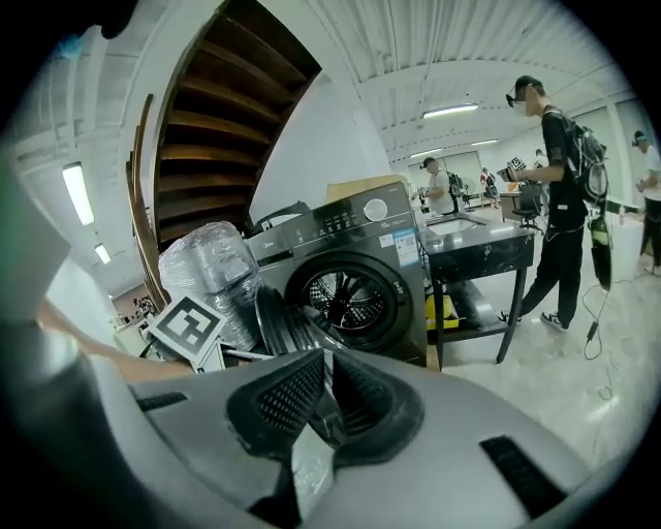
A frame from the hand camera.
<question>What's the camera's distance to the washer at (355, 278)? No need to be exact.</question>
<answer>54 cm.</answer>
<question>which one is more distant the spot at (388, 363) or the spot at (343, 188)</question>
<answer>The spot at (343, 188).</answer>
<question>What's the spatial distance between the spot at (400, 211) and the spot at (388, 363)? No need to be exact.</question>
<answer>43 cm.</answer>
